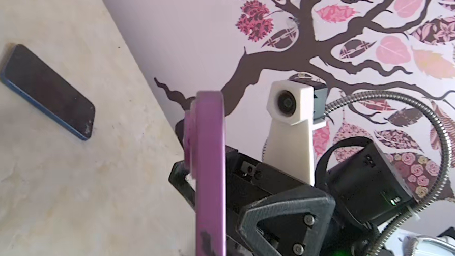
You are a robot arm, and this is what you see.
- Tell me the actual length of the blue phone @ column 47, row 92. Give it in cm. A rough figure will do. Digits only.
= 15
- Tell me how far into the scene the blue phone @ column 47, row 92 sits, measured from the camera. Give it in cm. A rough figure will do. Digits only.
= 47
